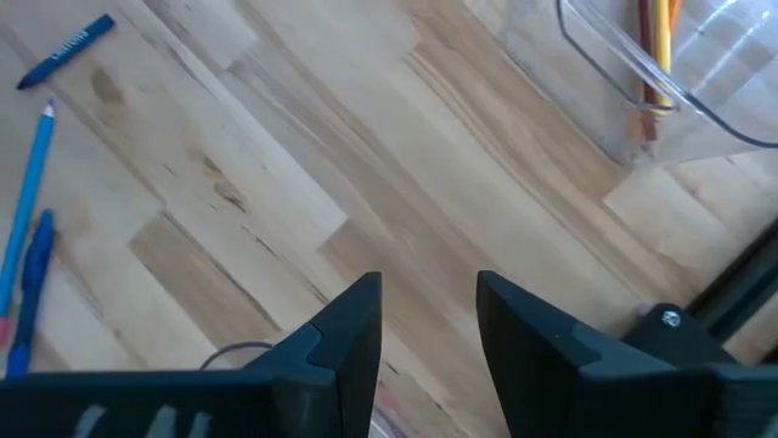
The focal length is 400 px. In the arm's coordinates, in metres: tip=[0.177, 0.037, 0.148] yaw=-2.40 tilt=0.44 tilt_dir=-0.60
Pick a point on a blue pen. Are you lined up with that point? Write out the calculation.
Blue pen: pixel (103, 23)
Spot straight below the gripper: (437, 263)
Offset right in the picture ≈ -0.253 m
Offset up in the picture ≈ 0.179 m
Picture right, in the arm's axes = (cos(yaw), sin(yaw)) = (cos(-2.40), sin(-2.40)) = (-0.737, -0.675)
Picture up, in the arm's axes = (-sin(yaw), cos(yaw)) = (0.675, -0.737)
Move = offset right · picture right + offset up · picture up = -0.253 · (-0.737, -0.675) + 0.179 · (0.675, -0.737) = (0.307, 0.039) m
Target = tip + move = (0.177, 0.037) + (0.307, 0.039) = (0.484, 0.076) m
Distance to move = √(0.307² + 0.039²) = 0.309 m
Lined up (within 0.02 m)? 0.309 ≥ 0.02, so no
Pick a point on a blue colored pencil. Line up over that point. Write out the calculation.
Blue colored pencil: pixel (26, 205)
Spot straight below the gripper: (437, 263)
Offset right in the picture ≈ -0.304 m
Offset up in the picture ≈ 0.040 m
Picture right, in the arm's axes = (cos(yaw), sin(yaw)) = (cos(-2.40), sin(-2.40)) = (-0.737, -0.675)
Picture up, in the arm's axes = (-sin(yaw), cos(yaw)) = (0.675, -0.737)
Move = offset right · picture right + offset up · picture up = -0.304 · (-0.737, -0.675) + 0.040 · (0.675, -0.737) = (0.251, 0.176) m
Target = tip + move = (0.177, 0.037) + (0.251, 0.176) = (0.428, 0.213) m
Distance to move = √(0.251² + 0.176²) = 0.307 m
Lined up before the move (within 0.02 m)? 0.307 ≥ 0.02, so no
